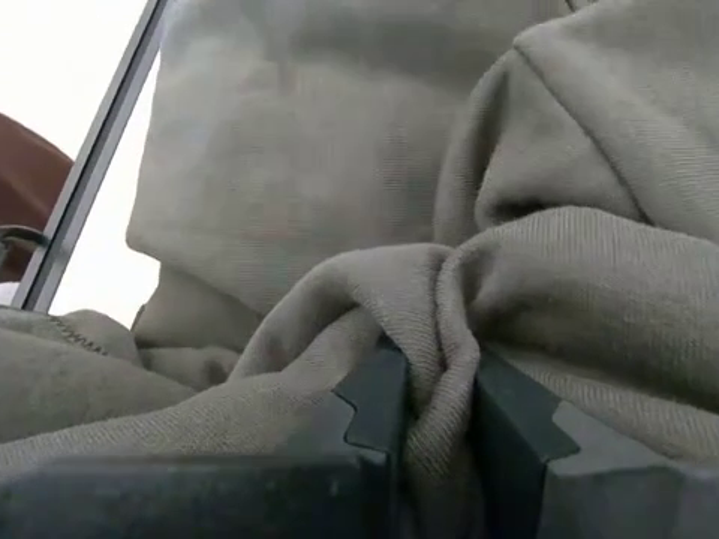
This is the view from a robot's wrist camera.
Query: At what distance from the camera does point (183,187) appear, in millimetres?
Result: 169 millimetres
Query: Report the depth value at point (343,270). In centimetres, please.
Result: 11.0 centimetres
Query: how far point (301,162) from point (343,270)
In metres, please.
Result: 0.060 metres
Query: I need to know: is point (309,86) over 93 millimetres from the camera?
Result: yes
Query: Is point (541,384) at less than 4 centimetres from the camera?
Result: no
